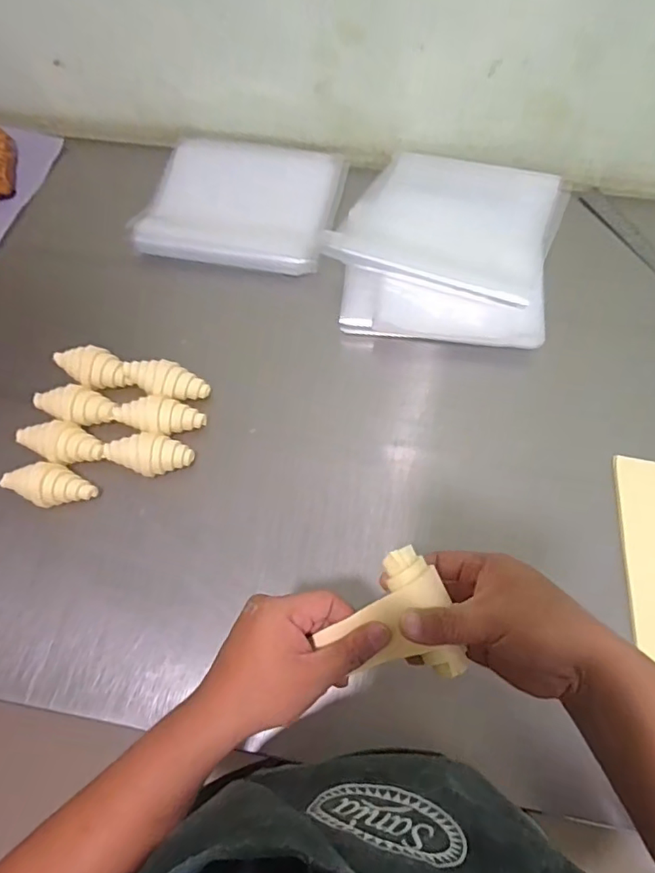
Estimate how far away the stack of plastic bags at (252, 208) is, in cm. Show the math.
Edge pixels: (155, 192), (334, 218)
Actual size ~ 25.3 cm
Size in the image = sqrt((334 - 155)**2 + (218 - 192)**2) = 181 px
Focal length ~ 540 px
Distance from the camera = focal length * actual size / size in the image = 540 * 25.3 / 181 = 75.5 cm
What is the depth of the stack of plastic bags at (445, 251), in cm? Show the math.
Edge pixels: (325, 243), (552, 243)
Actual size ~ 29.5 cm
Size in the image = 552 - 325 = 227 px
Distance from the camera = focal length * actual size / size in the image = 540 * 29.5 / 227 = 70.2 cm
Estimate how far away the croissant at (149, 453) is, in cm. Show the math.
Edge pixels: (105, 444), (190, 465)
Actual size ~ 9.9 cm
Size in the image = sqrt((190 - 105)**2 + (465 - 444)**2) = 88 px
Distance from the camera = focal length * actual size / size in the image = 540 * 9.9 / 88 = 60.8 cm
